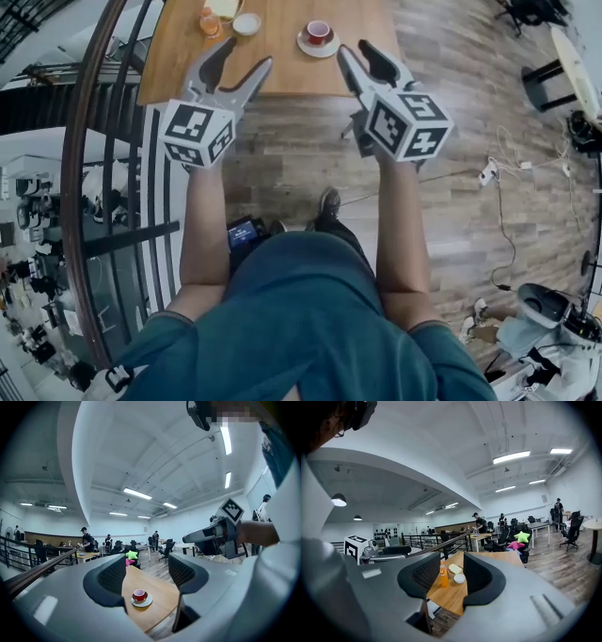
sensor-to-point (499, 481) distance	3.84 m
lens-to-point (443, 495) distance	5.04 m
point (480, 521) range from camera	3.17 m
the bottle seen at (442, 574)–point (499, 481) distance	5.46 m
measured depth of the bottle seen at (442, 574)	0.49 m
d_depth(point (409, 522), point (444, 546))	4.94 m
